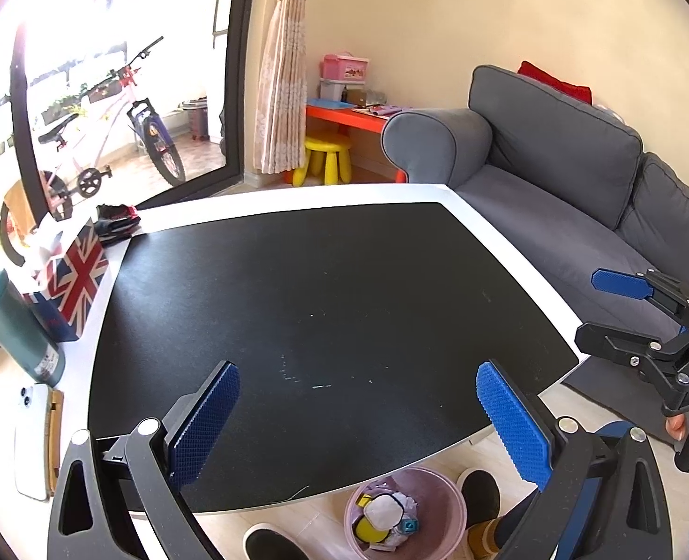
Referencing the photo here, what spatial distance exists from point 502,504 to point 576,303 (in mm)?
569

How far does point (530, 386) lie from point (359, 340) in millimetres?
223

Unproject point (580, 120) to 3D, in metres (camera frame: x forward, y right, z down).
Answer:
(0.680, 0.875, -0.610)

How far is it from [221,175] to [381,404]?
1552 mm

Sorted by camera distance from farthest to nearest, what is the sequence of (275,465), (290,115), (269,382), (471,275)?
(290,115) → (471,275) → (269,382) → (275,465)

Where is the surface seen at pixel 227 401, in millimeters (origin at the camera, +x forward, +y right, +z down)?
(95, -44, 45)

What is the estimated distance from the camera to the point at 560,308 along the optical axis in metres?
0.39

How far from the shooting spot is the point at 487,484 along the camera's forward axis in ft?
1.65

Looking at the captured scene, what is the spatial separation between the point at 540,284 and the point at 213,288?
1.752 ft

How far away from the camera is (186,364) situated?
27.1cm

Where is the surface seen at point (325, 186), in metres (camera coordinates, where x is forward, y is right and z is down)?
(0.599, -0.042, -0.200)

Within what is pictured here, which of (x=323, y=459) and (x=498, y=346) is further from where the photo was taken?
(x=498, y=346)

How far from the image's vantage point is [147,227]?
446mm

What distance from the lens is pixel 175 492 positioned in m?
0.05

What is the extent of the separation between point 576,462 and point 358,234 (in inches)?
17.77

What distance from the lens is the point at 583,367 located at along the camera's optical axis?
667mm

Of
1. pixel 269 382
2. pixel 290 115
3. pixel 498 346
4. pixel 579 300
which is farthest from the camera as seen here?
pixel 290 115

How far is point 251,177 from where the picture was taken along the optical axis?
4.947 ft

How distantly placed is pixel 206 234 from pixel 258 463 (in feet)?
1.20

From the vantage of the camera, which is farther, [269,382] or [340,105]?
[340,105]

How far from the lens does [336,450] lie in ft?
0.74

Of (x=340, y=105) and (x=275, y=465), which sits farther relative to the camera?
(x=340, y=105)

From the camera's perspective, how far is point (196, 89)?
120.1 cm
